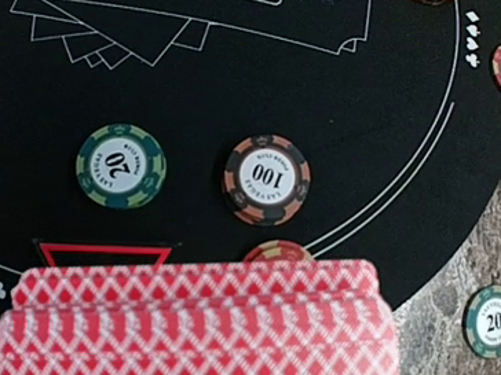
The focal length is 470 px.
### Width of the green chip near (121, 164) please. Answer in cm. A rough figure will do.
roughly 4 centimetres

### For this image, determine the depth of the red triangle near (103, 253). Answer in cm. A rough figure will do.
roughly 22 centimetres

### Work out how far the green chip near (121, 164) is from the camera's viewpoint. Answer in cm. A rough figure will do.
roughly 21 centimetres

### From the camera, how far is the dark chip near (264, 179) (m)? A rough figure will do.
roughly 0.21 metres

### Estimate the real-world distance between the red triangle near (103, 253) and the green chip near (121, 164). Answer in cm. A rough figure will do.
roughly 4 centimetres

